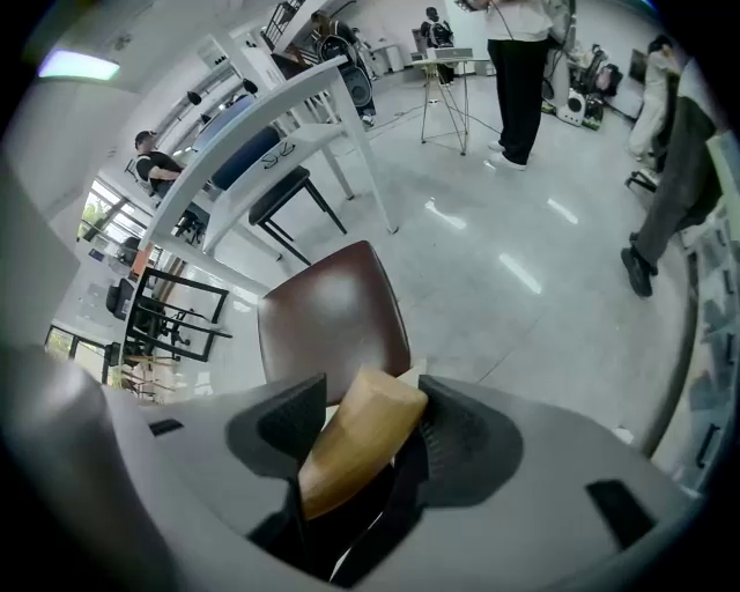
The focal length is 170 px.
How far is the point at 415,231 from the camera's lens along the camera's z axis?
34.62 inches

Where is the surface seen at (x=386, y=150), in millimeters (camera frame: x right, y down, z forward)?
(141, -1242, 1261)

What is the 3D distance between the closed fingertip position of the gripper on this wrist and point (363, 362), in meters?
0.225

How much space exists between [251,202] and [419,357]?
846mm

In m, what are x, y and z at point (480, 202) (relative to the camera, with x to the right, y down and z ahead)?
(0.607, -0.505, 0.808)

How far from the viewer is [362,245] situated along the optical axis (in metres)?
0.415

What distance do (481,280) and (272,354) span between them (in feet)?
2.669

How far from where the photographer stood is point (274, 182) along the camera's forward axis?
48.8 centimetres

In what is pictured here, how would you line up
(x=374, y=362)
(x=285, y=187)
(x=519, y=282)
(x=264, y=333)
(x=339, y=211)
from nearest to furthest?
(x=374, y=362)
(x=264, y=333)
(x=519, y=282)
(x=285, y=187)
(x=339, y=211)

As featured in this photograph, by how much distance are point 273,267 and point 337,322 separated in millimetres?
1066

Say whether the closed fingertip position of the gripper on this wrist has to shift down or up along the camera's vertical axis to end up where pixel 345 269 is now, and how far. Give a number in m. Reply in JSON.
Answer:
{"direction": "up", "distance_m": 0.109}

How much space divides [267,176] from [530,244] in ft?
3.723

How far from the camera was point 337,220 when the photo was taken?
95.1 centimetres

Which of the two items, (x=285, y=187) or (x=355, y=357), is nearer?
(x=355, y=357)

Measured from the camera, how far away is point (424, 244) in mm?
835

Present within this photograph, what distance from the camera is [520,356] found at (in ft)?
1.739

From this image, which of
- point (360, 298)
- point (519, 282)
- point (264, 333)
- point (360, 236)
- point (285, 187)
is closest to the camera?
point (360, 298)

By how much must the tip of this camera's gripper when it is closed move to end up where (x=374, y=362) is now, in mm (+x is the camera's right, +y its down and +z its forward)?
(14, 74, 205)

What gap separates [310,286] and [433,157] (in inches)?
51.90

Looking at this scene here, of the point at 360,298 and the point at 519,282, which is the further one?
the point at 519,282

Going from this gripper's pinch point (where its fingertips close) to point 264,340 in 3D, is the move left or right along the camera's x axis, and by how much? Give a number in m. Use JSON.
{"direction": "left", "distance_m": 0.278}

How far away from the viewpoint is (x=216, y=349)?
45.07 inches

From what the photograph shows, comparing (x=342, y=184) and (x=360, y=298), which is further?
(x=342, y=184)

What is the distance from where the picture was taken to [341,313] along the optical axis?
0.368 metres

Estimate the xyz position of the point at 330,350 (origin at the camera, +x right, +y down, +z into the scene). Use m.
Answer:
(-0.084, 0.118, 0.348)

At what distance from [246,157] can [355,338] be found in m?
1.106

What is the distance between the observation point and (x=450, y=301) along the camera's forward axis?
2.304 ft
